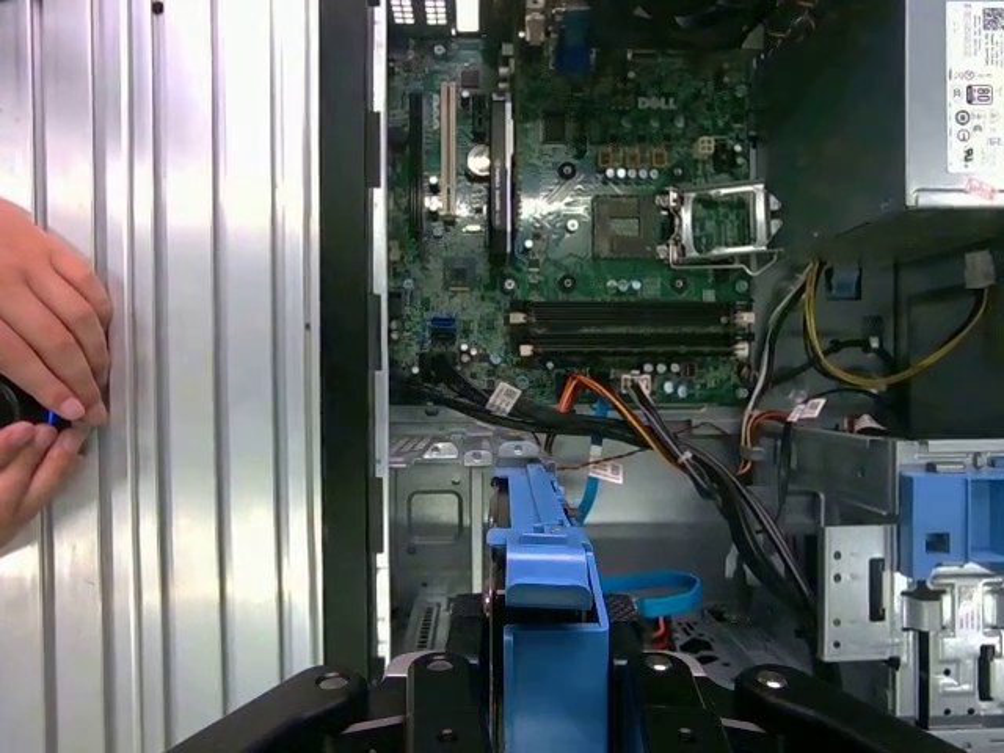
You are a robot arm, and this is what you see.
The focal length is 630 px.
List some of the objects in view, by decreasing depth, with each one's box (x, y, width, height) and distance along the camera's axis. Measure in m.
black power cable bundle: [767, 339, 129, 48]; 0.428 m
green computer motherboard: [389, 39, 362, 366]; 0.414 m
black power cable bundle: [392, 358, 424, 298]; 0.318 m
metal power supply unit: [758, 0, 246, 260]; 0.295 m

